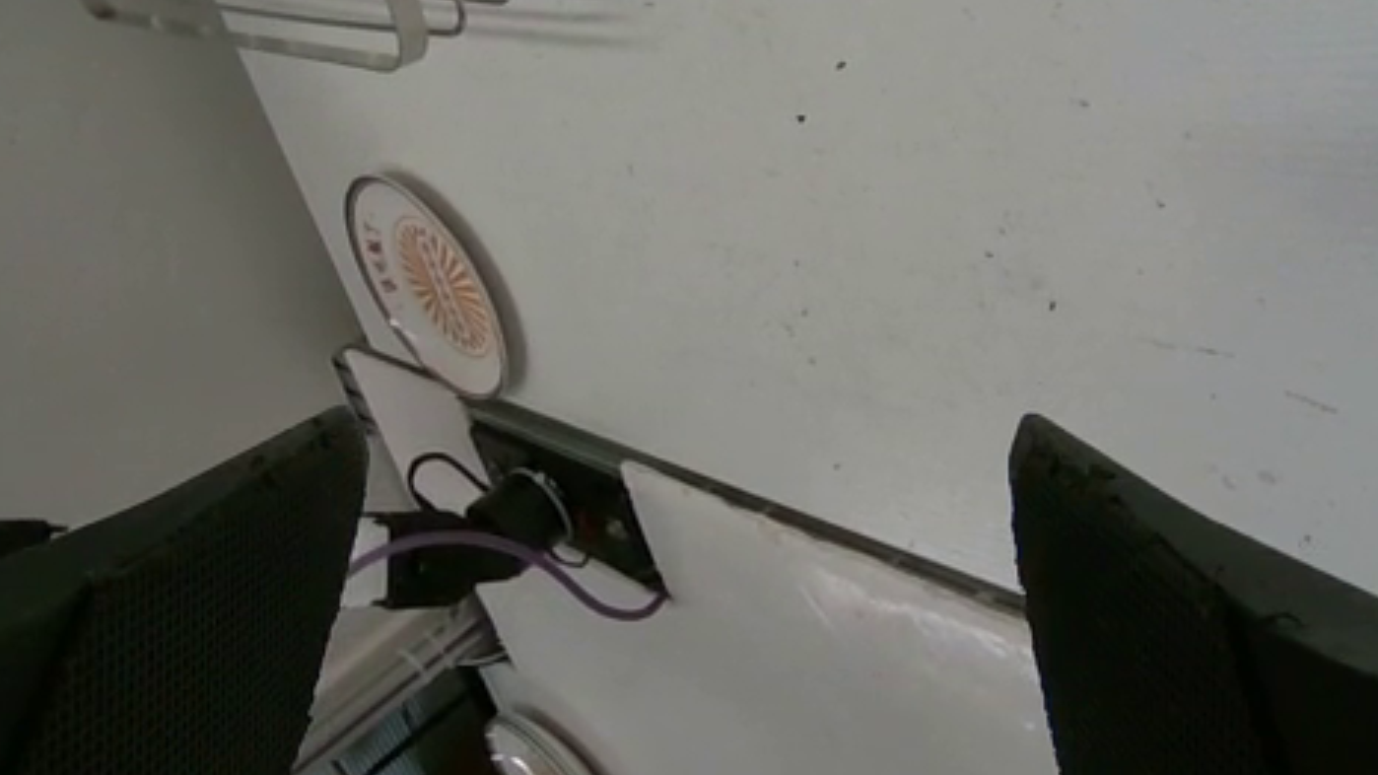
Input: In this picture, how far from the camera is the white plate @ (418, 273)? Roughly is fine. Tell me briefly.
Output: Roughly 836mm.
